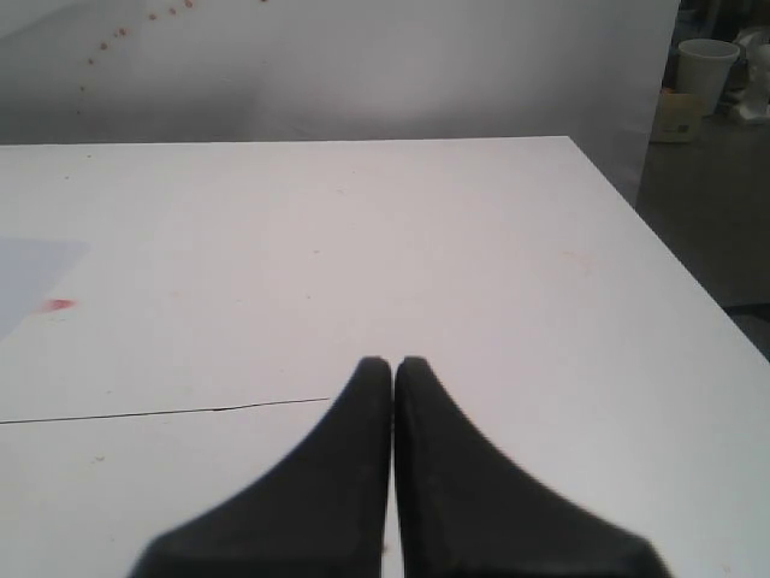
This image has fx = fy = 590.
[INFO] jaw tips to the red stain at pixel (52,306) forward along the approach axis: 28.3 cm.
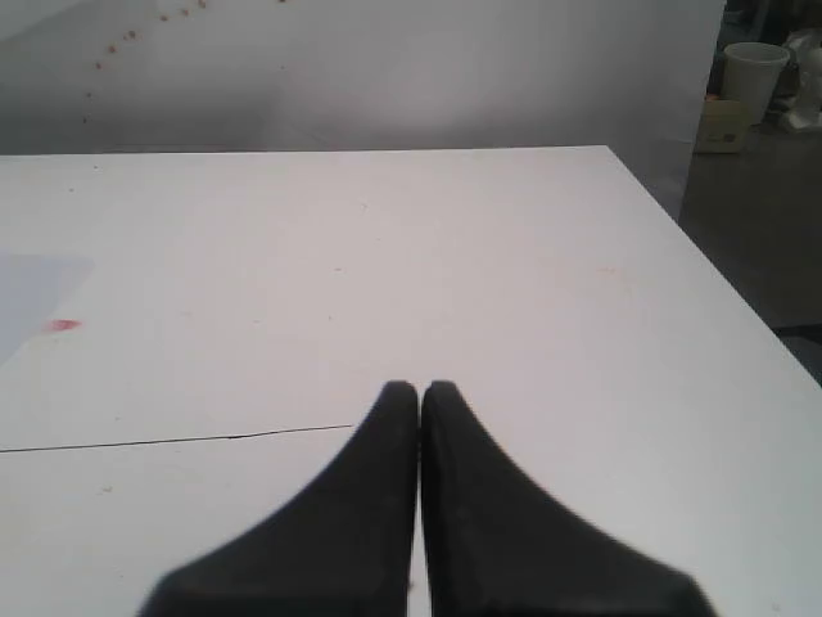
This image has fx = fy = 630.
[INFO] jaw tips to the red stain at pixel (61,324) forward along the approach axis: 28.7 cm.
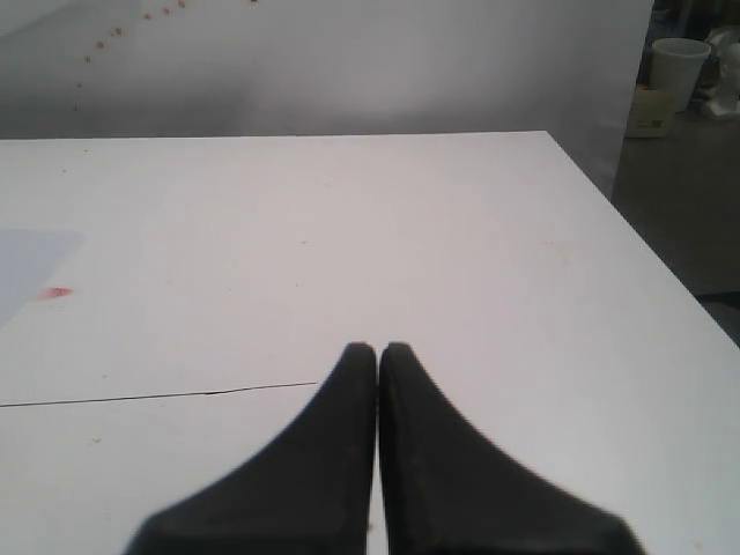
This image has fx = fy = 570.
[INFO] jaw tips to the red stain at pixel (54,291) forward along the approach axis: 28.7 cm.
